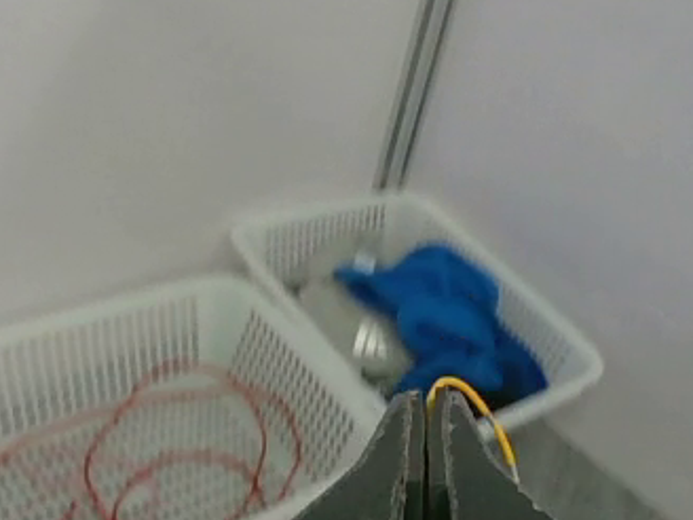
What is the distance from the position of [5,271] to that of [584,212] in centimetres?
54.1

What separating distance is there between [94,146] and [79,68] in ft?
0.235

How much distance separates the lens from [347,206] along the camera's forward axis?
96.1 cm

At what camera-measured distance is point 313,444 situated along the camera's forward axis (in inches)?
28.96

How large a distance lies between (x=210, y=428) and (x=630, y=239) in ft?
1.459

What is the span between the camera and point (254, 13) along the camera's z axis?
0.748m

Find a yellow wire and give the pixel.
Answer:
[478, 404]

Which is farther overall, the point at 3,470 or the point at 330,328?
the point at 330,328

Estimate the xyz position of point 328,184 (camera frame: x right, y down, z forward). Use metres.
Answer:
(-0.018, -0.084, 0.950)

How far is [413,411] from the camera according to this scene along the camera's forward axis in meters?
0.132

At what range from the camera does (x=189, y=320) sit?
80.0cm

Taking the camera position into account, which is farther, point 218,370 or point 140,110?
point 218,370

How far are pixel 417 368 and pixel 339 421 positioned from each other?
10.5cm

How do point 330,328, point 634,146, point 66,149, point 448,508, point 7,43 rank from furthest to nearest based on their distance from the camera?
point 330,328 > point 634,146 > point 66,149 > point 7,43 > point 448,508

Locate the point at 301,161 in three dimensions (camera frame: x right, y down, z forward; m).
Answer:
(-0.046, -0.103, 0.896)

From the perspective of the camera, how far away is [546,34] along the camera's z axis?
0.813 metres

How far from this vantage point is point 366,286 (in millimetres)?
846

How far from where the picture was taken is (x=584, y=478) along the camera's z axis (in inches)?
32.45
